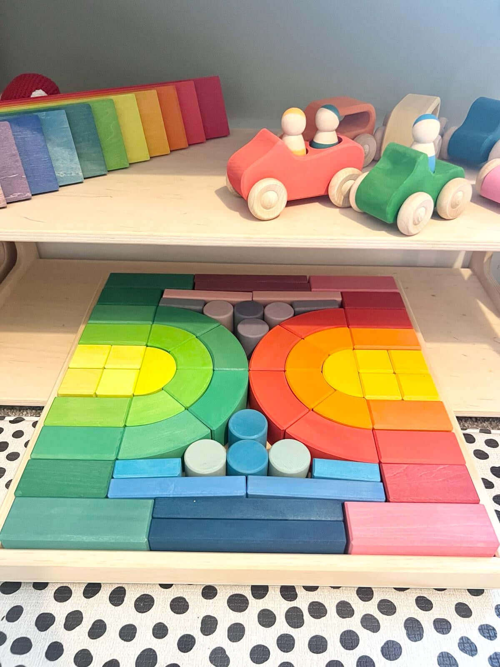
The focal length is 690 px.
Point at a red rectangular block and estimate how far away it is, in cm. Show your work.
Pixel: (427, 483)
Edge pixels: (382, 479), (475, 488)
Apparent span = √((475 - 382)² + (488 - 479)²) = 93 px
Physical span ≈ 7.6 cm
Depth = focal length · physical span / apparent span = 690 · 7.6 / 93 = 56.4 cm
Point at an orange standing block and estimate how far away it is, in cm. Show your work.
Pixel: (409, 415)
Edge pixels: (370, 413), (448, 418)
Apparent span = √((448 - 370)² + (418 - 413)²) = 78 px
Physical span ≈ 7.0 cm
Depth = focal length · physical span / apparent span = 690 · 7.0 / 78 = 61.9 cm
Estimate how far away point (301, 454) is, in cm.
57.7
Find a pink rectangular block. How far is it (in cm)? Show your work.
Pixel: (353, 283)
Edge pixels: (309, 282), (396, 285)
Apparent span = √((396 - 309)² + (285 - 282)²) = 87 px
Physical span ≈ 9.7 cm
Depth = focal length · physical span / apparent span = 690 · 9.7 / 87 = 76.9 cm
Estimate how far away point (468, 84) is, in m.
0.697
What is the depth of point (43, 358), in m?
0.709
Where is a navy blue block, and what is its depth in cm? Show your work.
Pixel: (246, 536)
Edge pixels: (149, 533), (344, 537)
Apparent span = √((344 - 149)² + (537 - 533)²) = 195 px
Physical span ≈ 14.9 cm
Depth = focal length · physical span / apparent span = 690 · 14.9 / 195 = 52.7 cm
